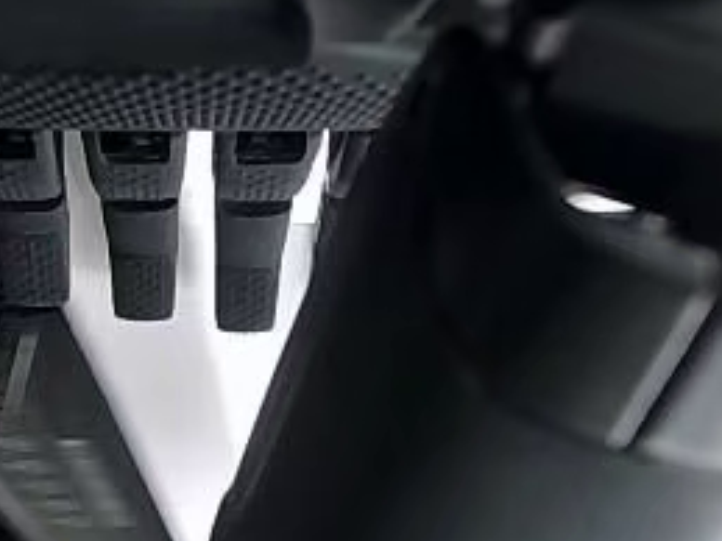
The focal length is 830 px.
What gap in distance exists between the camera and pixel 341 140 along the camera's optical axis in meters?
0.127

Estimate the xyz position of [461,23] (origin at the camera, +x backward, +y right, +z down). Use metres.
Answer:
(-0.056, 0.006, -0.015)

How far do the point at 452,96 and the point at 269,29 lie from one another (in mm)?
12

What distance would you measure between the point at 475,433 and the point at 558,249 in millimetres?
13

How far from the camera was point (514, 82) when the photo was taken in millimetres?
54

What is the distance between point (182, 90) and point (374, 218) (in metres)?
0.031

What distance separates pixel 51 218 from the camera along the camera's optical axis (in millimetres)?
142

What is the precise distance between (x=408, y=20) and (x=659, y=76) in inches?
0.59

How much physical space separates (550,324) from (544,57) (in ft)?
0.053

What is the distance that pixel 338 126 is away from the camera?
0.092 meters

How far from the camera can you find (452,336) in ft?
0.179

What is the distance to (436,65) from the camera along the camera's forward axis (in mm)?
57

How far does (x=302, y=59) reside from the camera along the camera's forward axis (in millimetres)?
57

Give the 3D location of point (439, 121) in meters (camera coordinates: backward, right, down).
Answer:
(-0.056, 0.005, -0.009)

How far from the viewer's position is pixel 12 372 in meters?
0.215

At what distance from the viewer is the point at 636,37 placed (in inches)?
2.12

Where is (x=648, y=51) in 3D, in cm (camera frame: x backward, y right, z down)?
(-5.4, 1.6, -1.2)
